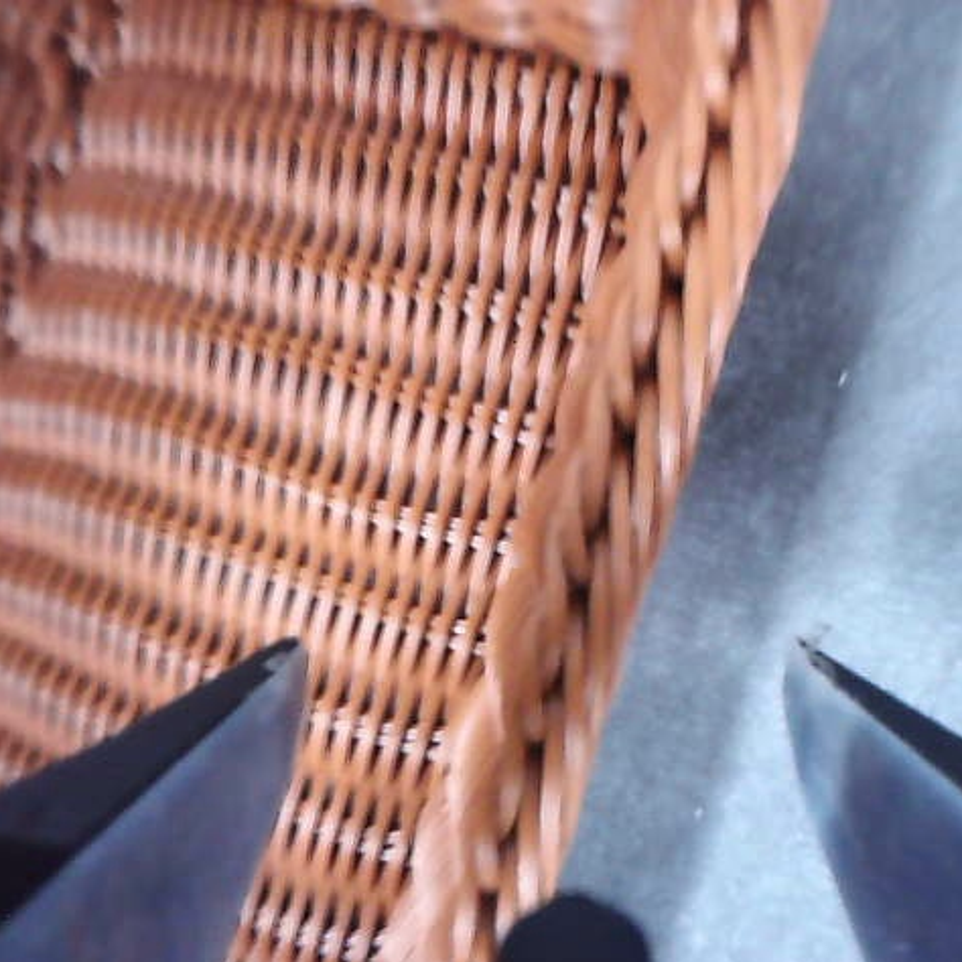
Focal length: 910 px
To line up with the wicker basket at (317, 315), the gripper must shift left.
Viewed through the wrist-mounted camera, the wicker basket is displaced vertically from the gripper's boresight by four centimetres up.
The remaining forward travel before the fingers are even with the wicker basket is nine centimetres.
